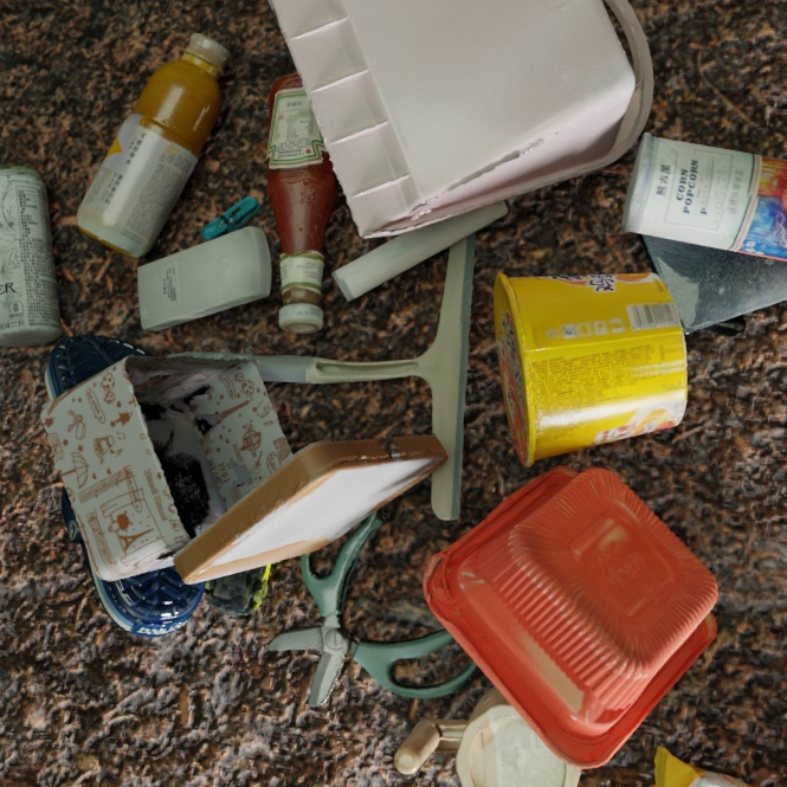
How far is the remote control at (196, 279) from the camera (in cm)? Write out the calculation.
Edge pixels: (138, 300), (271, 257)
Actual size across the line of sight ≈ 11.1 cm
Size in pixels = √((271 - 138)² + (300 - 257)²) = 140 px
Focal length ≈ 1090 px
Depth = focal length · actual size / size in pixels = 1090 · 11.1 / 140 = 86.4 cm
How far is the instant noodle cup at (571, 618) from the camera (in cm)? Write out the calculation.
Edge pixels: (494, 509), (661, 699)
Actual size across the line of sight ≈ 16.6 cm
Size in pixels = √((661 - 494)² + (699 - 509)²) = 253 px
Depth = focal length · actual size / size in pixels = 1090 · 16.6 / 253 = 71.5 cm
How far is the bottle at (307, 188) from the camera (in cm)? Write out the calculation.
Edge pixels: (297, 75), (296, 333)
Actual size across the line of sight ≈ 20.3 cm
Size in pixels = √((297 - 296)² + (333 - 75)²) = 258 px
Depth = focal length · actual size / size in pixels = 1090 · 20.3 / 258 = 85.8 cm
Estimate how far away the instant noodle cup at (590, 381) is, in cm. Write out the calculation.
Edge pixels: (499, 369), (687, 369)
Actual size across the line of sight ≈ 13.1 cm
Size in pixels = 687 - 499 = 188 px
Depth = focal length · actual size / size in pixels = 1090 · 13.1 / 188 = 76.0 cm
